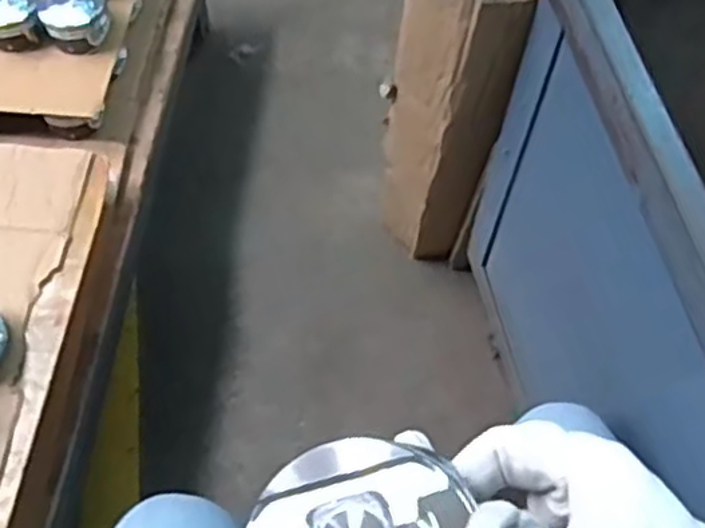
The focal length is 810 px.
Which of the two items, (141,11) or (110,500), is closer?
(110,500)

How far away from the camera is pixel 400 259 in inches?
46.90

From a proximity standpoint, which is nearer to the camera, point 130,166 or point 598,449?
point 598,449

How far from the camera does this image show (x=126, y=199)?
3.354 ft

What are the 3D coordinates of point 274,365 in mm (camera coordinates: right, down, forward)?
(-110, 142, 1143)

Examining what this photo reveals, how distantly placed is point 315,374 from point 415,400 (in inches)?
5.62

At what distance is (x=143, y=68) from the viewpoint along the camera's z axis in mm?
1110

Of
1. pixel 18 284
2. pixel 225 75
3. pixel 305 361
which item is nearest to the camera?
pixel 18 284

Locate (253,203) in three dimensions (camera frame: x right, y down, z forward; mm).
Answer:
(-149, -91, 1214)

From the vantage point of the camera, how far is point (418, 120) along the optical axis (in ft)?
2.842

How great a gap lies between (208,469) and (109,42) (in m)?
0.572

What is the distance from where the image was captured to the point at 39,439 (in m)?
0.829

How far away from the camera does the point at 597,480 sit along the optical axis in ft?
1.008

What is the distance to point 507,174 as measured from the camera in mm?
786

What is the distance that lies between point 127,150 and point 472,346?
535mm

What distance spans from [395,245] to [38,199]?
50.3 centimetres

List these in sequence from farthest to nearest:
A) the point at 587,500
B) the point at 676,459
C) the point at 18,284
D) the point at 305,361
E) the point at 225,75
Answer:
the point at 225,75, the point at 305,361, the point at 18,284, the point at 676,459, the point at 587,500

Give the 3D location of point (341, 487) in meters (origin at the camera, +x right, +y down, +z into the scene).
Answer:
(-0.004, 0.078, 0.286)

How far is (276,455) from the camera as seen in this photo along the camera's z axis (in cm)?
107.1

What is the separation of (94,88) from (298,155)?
1.190ft

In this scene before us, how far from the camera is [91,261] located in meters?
0.935

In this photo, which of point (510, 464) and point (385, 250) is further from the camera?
point (385, 250)

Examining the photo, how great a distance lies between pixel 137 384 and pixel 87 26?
0.478 m
